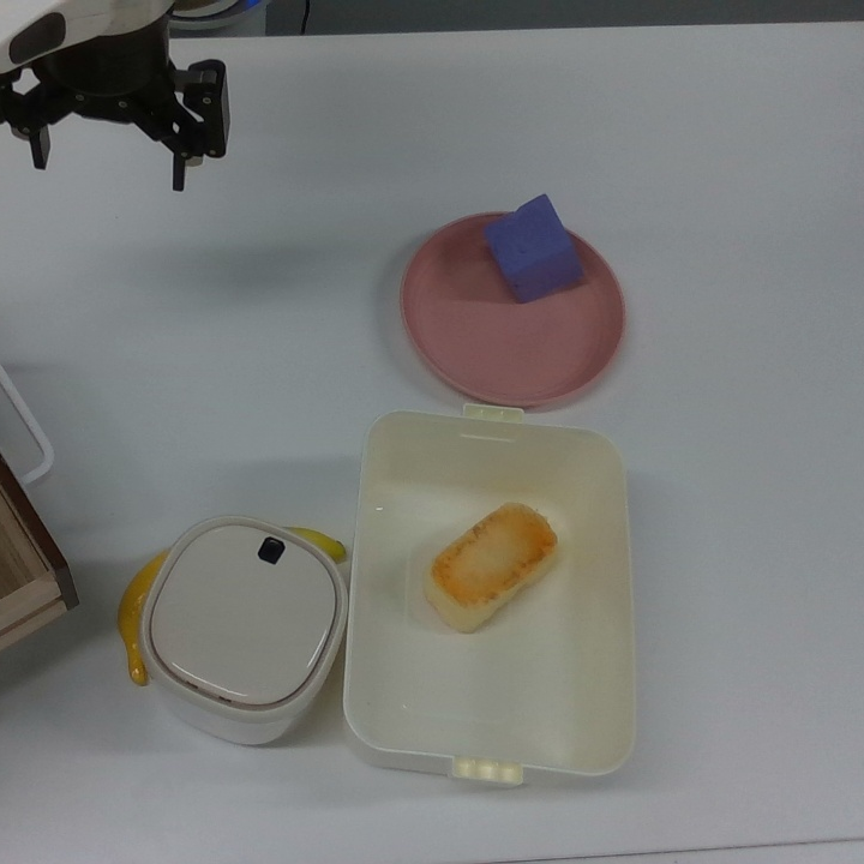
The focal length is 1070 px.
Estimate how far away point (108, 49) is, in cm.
56.4
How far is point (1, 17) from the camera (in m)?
0.508
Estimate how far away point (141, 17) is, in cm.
54.4
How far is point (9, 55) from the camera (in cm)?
52.2
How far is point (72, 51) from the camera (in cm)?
56.7
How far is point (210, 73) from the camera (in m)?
0.627
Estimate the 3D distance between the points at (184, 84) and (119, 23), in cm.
9.2
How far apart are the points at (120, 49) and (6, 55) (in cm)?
7.0
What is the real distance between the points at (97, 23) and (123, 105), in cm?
9.6
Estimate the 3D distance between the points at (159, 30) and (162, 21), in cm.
0.5
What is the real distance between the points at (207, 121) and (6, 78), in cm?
12.0
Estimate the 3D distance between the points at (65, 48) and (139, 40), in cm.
4.0
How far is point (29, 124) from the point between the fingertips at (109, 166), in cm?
6.7
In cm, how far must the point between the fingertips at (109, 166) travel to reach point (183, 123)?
6.7
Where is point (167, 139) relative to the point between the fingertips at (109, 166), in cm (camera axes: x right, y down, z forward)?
4.4, -0.3, -5.3
